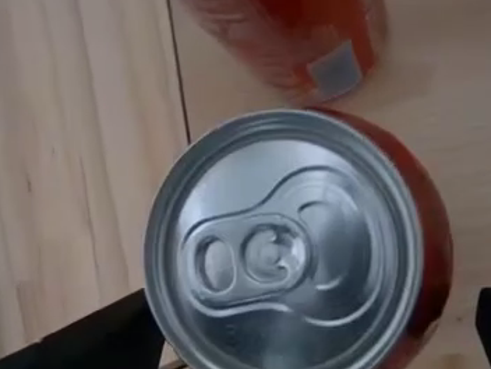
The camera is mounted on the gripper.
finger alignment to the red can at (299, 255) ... 0.8 centimetres to the left, 2.2 centimetres up
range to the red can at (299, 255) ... 8.5 centimetres
